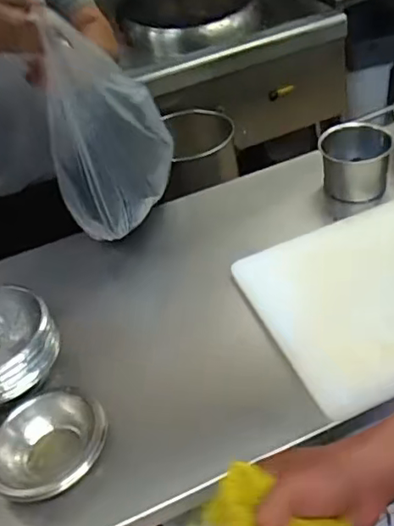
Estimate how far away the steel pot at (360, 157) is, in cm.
108.6
